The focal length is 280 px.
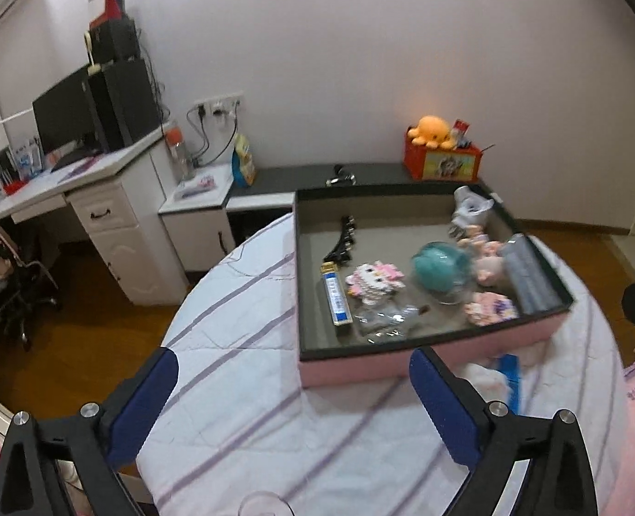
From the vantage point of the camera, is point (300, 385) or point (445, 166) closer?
point (300, 385)

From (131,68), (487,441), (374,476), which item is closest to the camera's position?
(487,441)

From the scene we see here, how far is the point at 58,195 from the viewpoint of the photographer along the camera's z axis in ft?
2.470

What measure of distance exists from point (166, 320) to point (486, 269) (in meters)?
1.272

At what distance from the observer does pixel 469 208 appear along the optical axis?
34.9 centimetres

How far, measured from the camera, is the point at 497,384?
16.8cm

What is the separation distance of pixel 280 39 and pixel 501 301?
1229mm

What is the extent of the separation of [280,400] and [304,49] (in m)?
1.255

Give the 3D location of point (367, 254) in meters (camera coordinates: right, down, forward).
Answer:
(0.060, -0.004, 0.339)

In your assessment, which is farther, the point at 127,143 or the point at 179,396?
the point at 127,143

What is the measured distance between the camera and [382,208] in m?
0.377

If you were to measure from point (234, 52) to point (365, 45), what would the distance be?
559 millimetres

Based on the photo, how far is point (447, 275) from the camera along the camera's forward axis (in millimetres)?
256

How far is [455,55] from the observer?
94.7cm

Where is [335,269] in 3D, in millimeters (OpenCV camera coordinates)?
(19, 12, 291)

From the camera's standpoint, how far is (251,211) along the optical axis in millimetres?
1077

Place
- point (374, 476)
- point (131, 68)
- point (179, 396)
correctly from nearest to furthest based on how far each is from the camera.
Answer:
point (374, 476), point (179, 396), point (131, 68)

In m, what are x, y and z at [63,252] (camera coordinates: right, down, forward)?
(-2.047, -0.065, 1.627)

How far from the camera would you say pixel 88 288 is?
1.308 m

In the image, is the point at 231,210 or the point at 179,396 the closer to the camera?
the point at 179,396

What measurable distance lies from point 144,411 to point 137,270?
1.219m

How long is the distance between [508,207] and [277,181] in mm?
1401

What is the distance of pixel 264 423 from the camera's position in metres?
0.195
